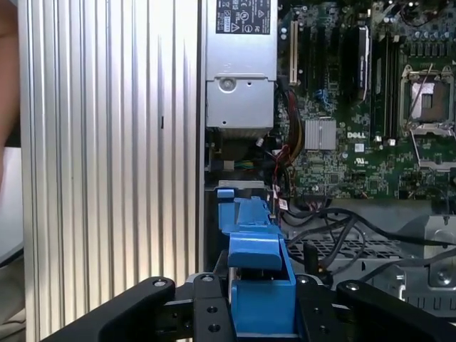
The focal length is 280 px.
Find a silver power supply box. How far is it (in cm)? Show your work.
Location: (241, 35)
Endpoints: (205, 68), (276, 69)
Size in the image = √((276 − 205)² + (69 − 68)²) = 71 px
Actual size ≈ 6.5 cm
Depth = focal length × actual size ÷ size in the image = 280 × 6.5 ÷ 71 = 25.6 cm
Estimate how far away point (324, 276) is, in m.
0.329
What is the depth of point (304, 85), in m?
0.399
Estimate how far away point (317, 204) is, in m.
0.403
